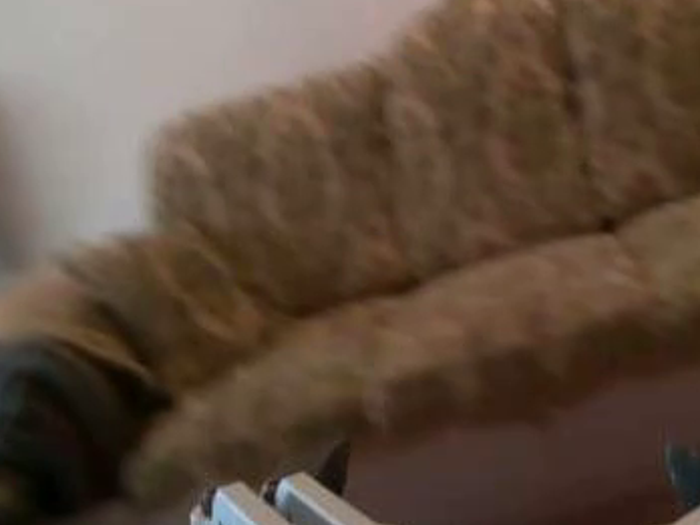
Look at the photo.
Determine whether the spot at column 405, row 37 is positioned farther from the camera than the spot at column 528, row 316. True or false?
true
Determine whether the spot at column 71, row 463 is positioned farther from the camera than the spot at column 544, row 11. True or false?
false
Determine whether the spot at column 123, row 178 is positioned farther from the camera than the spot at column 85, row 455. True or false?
true
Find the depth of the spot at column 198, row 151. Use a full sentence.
The spot at column 198, row 151 appears at a camera distance of 1.96 m.
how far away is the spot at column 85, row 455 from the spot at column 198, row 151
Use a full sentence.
distance from the spot at column 198, row 151 to the spot at column 85, row 455 is roughly 0.74 m
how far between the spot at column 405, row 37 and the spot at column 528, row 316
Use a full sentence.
The direct distance between the spot at column 405, row 37 and the spot at column 528, row 316 works out to 0.88 m.
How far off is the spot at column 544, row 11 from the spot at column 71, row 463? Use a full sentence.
The actual distance between the spot at column 71, row 463 and the spot at column 544, row 11 is close to 1.39 m.
